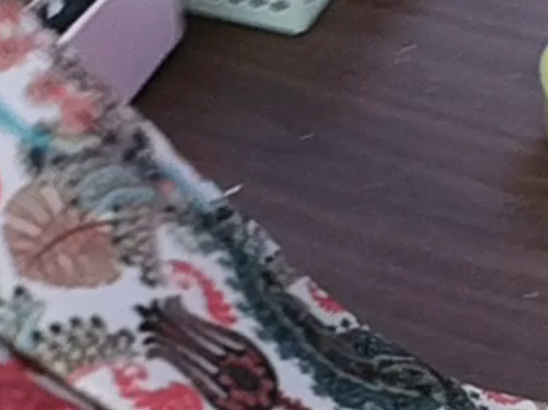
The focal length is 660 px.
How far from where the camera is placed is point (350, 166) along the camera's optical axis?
0.35 meters

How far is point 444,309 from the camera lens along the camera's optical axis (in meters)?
0.29

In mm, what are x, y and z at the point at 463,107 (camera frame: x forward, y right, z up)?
(372, 109, 58)

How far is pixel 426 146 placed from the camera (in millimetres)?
354

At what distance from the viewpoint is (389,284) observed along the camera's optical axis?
30.3 cm

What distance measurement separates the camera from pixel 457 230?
1.045ft

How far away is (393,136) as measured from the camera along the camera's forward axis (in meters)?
0.36

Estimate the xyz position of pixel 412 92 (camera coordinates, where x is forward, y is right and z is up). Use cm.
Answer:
(38.2, 8.1, 6.7)

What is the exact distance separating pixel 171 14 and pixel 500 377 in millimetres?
282

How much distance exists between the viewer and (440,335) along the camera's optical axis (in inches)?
11.19

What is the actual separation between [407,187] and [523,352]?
10.7 centimetres

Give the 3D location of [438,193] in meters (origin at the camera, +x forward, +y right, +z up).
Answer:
(0.334, 0.085, 0.006)

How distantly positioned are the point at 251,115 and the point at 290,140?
30 mm

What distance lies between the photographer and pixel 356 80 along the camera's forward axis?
39.2 cm

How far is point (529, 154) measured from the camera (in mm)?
346
